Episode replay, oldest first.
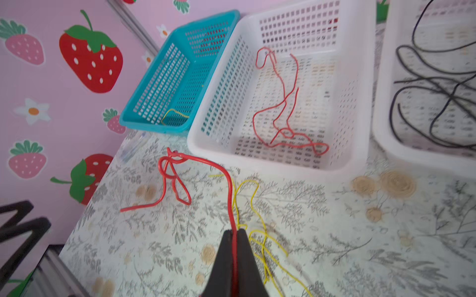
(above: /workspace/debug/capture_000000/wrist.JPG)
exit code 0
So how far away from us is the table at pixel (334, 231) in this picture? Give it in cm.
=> 24.6 centimetres.
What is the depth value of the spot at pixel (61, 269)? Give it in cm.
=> 44.1 centimetres.
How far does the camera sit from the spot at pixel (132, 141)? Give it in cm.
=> 54.0 centimetres.
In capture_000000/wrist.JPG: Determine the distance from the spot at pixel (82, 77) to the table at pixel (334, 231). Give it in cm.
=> 76.0 centimetres.
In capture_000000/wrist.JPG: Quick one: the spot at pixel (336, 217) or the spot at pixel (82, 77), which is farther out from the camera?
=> The spot at pixel (82, 77).
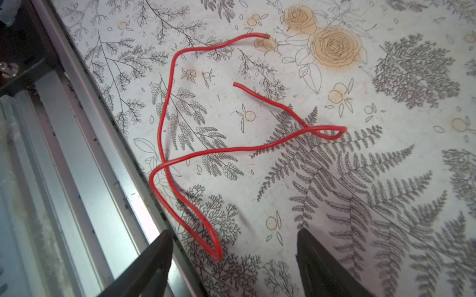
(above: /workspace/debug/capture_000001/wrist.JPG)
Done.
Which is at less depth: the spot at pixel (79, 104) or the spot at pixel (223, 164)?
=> The spot at pixel (223, 164).
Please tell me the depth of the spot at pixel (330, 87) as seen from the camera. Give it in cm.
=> 13.0 centimetres.
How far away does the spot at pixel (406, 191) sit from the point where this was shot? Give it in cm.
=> 10.7 centimetres.
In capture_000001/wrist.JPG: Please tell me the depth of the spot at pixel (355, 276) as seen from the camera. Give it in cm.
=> 9.9 centimetres.
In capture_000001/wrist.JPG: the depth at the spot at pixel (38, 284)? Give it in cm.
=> 10.9 centimetres.
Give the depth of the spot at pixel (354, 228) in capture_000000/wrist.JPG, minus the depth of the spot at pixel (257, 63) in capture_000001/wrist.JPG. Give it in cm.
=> 9.7 centimetres.
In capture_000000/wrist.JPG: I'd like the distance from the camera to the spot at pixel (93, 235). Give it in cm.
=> 44.9 centimetres.
